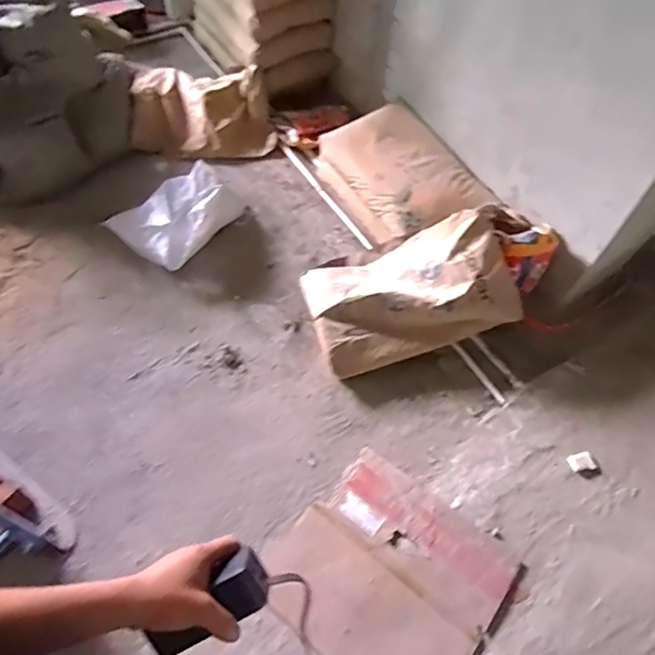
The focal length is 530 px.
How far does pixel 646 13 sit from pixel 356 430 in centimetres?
138.5

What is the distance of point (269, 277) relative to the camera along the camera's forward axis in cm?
197.4

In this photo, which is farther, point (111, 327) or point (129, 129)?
point (129, 129)

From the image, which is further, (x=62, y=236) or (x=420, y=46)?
(x=420, y=46)

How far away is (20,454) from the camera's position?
5.015 ft

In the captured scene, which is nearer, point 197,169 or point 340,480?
point 340,480

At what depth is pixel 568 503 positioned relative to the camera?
61.00 inches

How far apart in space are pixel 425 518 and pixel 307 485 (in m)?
0.349

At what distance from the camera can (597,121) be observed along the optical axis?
1.595 m

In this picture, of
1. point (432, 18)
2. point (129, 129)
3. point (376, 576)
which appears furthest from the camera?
point (129, 129)

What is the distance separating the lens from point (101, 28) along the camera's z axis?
7.727 feet

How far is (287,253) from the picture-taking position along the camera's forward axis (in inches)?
80.11

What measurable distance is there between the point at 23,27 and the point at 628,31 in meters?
1.945

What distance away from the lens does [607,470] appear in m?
1.607

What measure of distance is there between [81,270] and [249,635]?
128.7cm

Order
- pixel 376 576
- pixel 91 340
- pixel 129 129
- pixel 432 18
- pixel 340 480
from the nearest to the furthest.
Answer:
pixel 376 576, pixel 340 480, pixel 91 340, pixel 432 18, pixel 129 129

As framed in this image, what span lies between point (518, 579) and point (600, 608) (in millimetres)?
210

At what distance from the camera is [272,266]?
6.576 feet

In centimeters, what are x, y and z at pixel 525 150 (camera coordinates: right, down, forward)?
(68.5, -61.1, 184.3)

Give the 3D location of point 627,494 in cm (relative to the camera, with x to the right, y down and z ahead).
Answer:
(88.2, 49.1, 157.0)

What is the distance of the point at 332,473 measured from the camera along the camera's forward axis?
1.592m

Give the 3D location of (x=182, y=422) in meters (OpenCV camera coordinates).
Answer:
(-0.443, 0.292, 1.633)

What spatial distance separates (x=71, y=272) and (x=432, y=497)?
4.604 ft
